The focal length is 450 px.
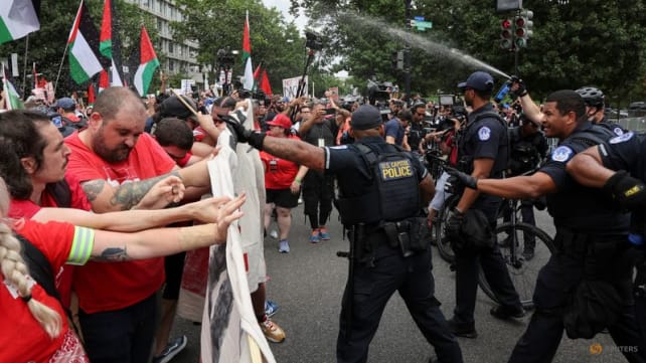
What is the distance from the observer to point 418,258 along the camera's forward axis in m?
3.00

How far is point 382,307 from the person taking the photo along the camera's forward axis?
2.92 meters

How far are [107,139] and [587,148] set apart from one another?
269cm

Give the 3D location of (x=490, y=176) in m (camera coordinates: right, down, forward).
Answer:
(1.44, -0.04, 3.89)

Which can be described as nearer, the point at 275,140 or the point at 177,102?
the point at 275,140

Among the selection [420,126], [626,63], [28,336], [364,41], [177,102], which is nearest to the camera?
[28,336]

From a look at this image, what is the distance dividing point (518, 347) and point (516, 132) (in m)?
3.69

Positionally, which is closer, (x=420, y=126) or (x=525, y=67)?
(x=420, y=126)

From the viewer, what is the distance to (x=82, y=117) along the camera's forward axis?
31.7 ft

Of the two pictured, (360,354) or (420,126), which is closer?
(360,354)

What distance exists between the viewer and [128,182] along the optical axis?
2.25 metres

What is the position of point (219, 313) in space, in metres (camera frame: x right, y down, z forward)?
(-0.37, 0.47, 1.61)

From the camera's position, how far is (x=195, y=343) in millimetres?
3908

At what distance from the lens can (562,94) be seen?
9.85ft

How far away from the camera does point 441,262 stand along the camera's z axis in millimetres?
5793

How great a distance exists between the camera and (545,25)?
20.2 metres

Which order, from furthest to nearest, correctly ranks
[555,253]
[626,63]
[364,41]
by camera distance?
[364,41], [626,63], [555,253]

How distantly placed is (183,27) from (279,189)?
45569 millimetres

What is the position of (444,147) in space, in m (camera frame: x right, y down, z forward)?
(1.85, -0.52, 6.93)

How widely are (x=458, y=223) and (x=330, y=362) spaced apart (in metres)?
1.52

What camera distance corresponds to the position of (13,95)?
3652 millimetres

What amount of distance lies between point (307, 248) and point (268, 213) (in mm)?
769

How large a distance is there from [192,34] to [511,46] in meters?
42.9
